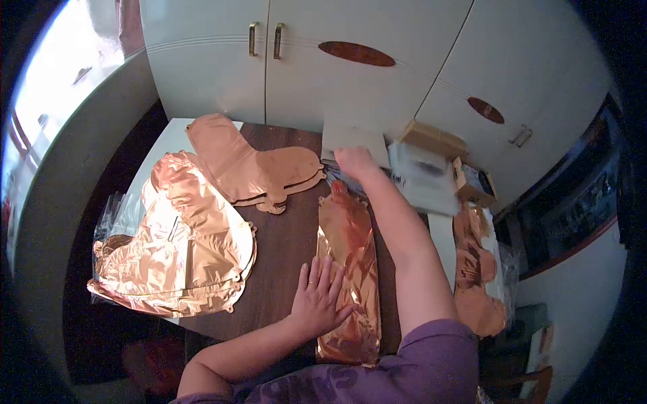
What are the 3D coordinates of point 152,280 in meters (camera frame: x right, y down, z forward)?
(-0.345, 0.175, 0.296)

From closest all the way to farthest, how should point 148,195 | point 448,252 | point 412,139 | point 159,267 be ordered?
point 159,267 < point 148,195 < point 448,252 < point 412,139

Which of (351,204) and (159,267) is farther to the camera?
(351,204)

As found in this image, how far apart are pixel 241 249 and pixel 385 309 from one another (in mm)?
329

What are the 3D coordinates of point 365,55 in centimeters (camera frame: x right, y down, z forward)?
(11.4, -34.2, 41.0)

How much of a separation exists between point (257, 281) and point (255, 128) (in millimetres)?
428

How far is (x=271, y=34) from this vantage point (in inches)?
14.65

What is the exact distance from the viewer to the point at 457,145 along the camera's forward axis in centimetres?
55.4

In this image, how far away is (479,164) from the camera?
57.3 cm

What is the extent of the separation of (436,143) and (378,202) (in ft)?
1.186

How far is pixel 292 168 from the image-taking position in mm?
505

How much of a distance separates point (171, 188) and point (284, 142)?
1.074 feet

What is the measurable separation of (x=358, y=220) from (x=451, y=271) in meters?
0.301

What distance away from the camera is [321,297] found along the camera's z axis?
0.348 metres

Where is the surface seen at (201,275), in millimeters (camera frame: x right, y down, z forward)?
(-229, 157, 337)

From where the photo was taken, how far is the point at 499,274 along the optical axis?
17.77 inches

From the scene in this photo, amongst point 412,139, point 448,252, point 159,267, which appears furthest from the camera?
point 412,139

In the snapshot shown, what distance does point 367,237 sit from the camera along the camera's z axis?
17.74 inches

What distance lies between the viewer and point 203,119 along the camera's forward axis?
0.546 metres

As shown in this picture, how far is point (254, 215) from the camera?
430 mm

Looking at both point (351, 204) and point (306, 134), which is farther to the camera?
point (306, 134)

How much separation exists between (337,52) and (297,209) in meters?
0.390

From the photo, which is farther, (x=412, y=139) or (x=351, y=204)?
(x=412, y=139)
